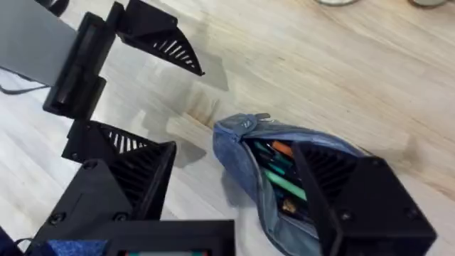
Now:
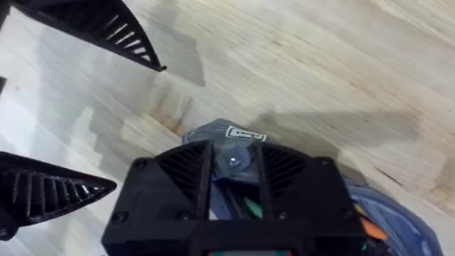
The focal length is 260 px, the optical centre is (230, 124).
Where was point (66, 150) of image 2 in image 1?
hidden
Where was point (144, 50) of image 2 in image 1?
[191, 61]
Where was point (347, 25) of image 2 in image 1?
[331, 43]
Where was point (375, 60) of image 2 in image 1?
[352, 67]
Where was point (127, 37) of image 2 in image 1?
[181, 53]
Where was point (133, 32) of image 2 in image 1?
[184, 50]
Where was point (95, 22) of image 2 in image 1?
[165, 45]
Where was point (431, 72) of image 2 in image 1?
[394, 74]
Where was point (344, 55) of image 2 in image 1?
[330, 64]
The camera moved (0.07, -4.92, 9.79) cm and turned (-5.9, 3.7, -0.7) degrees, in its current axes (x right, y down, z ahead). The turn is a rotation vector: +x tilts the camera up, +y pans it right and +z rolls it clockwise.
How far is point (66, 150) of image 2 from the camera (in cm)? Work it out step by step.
In image 1: hidden, so can't triangulate
Depth by eye ≈ 32.3 cm
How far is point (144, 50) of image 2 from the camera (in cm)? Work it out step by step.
In image 1: (191, 61)
Lens distortion: small
Corrected for the turn = (191, 61) rotated by (5.9, -3.7, 0.7) degrees = (173, 30)
Parallax in x = 173 − 144 = 29 px
Pixels from centre = 173 − 230 = -57 px
Depth = (focal length × move right − pixels from centre × move ahead) / parallax = (260 × 0.07 − (-57) × 9.79) / 29 = (18.2 − (-558.03)) / 29 = 576.23 / 29 = 19.9 cm
